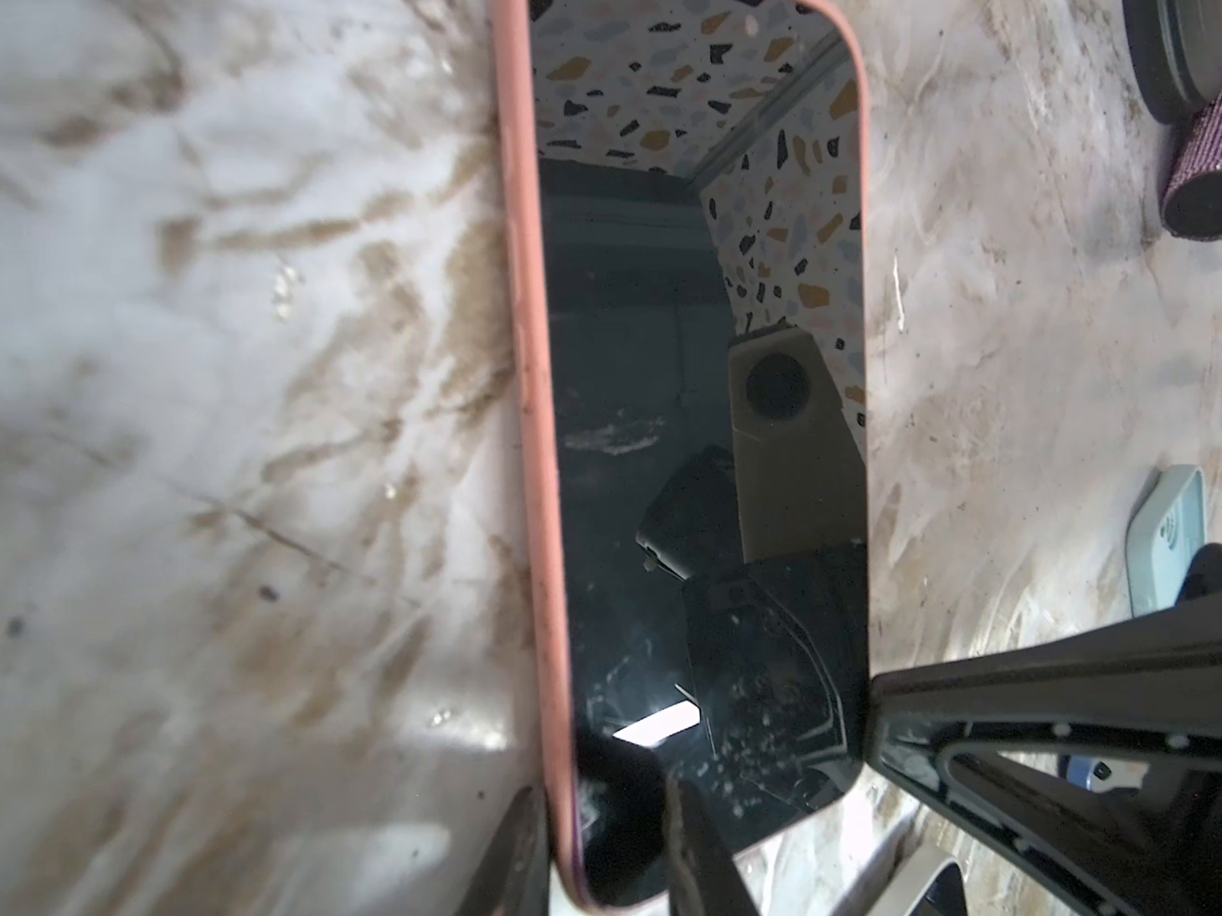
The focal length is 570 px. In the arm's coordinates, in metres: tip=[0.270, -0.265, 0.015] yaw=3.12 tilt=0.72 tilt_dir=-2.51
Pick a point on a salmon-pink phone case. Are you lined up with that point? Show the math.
Salmon-pink phone case: pixel (512, 14)
Going straight down, the gripper lands at: (596, 820)
Offset right in the image ≈ -0.014 m
Offset up in the image ≈ 0.118 m
Image right, in the arm's axes = (cos(yaw), sin(yaw)) = (cos(3.12), sin(3.12)) = (-1.000, 0.022)
Image up, in the arm's axes = (-sin(yaw), cos(yaw)) = (-0.022, -1.000)
Move = offset right · image right + offset up · image up = -0.014 · (-1.000, 0.022) + 0.118 · (-0.022, -1.000) = (0.011, -0.118) m
New position = tip + move = (0.270, -0.265) + (0.011, -0.118) = (0.281, -0.383) m
Distance to move = √(0.011² + (-0.118)²) = 0.119 m
Lined up (within 0.02 m)? 0.119 ≥ 0.02, so no
